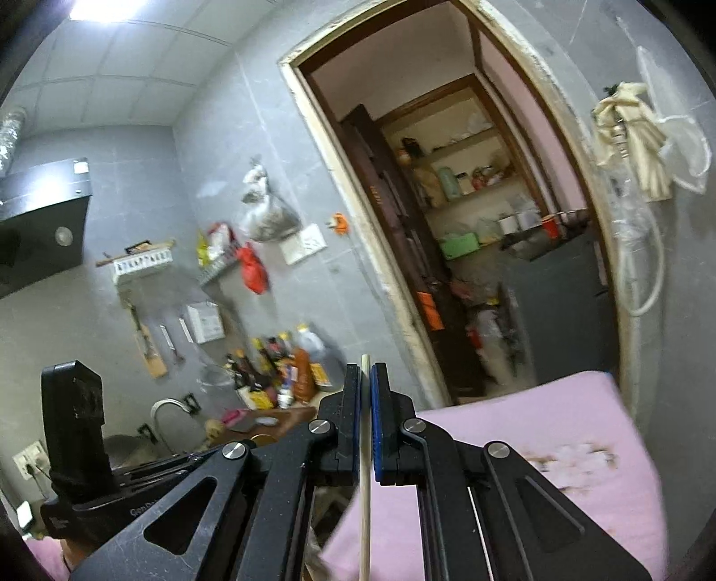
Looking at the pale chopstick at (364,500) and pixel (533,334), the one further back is pixel (533,334).
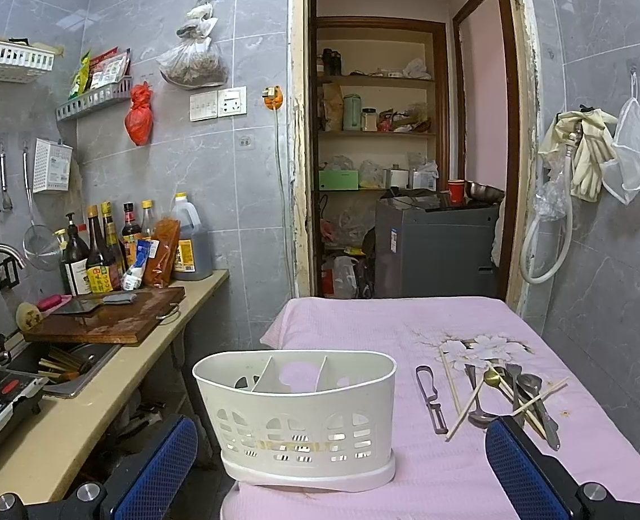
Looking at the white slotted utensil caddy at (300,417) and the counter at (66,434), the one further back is the counter.
